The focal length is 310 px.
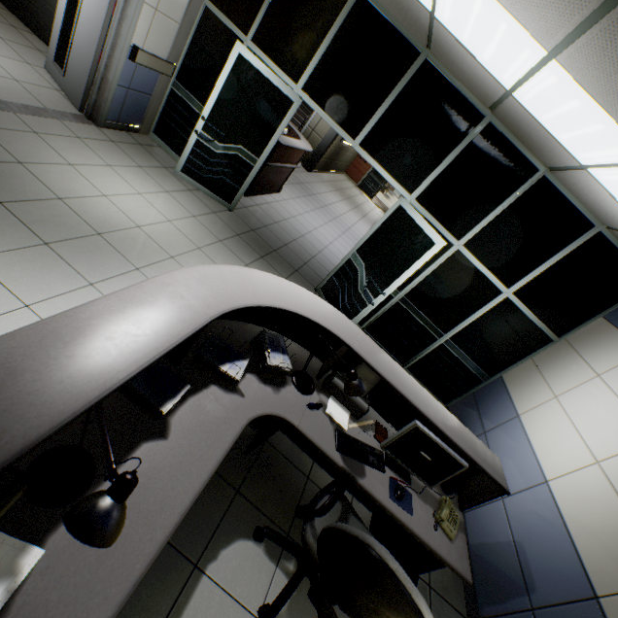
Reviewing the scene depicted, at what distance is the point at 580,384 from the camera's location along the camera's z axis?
3678 mm

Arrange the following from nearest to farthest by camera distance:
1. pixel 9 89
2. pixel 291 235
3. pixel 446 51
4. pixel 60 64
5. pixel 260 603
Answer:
pixel 260 603, pixel 446 51, pixel 9 89, pixel 60 64, pixel 291 235

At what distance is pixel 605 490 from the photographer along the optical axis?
2735 mm

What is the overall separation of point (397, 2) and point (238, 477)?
15.6 ft

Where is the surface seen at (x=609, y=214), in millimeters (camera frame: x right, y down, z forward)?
(3246, -1020, 3341)

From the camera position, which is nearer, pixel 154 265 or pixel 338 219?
pixel 154 265

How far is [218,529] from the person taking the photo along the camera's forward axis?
2.05 m

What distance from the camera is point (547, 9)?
171 cm

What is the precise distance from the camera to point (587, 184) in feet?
10.4

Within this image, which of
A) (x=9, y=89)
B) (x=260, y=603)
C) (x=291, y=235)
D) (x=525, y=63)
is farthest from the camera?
(x=291, y=235)

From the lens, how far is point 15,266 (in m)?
2.33

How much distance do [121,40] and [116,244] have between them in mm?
2699

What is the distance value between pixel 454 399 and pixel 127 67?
22.4ft

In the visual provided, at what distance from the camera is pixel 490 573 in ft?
9.76

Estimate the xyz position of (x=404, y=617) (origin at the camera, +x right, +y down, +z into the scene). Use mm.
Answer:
(383, 1233, 1240)

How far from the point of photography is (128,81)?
13.8ft

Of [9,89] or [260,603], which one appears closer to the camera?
[260,603]

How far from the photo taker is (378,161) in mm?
4286

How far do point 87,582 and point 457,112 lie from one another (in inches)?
198

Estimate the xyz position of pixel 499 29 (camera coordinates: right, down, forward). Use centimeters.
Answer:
(136, -199, 221)

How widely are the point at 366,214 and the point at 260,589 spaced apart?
508 inches

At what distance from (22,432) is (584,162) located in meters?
4.19

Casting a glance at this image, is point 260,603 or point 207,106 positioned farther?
point 207,106
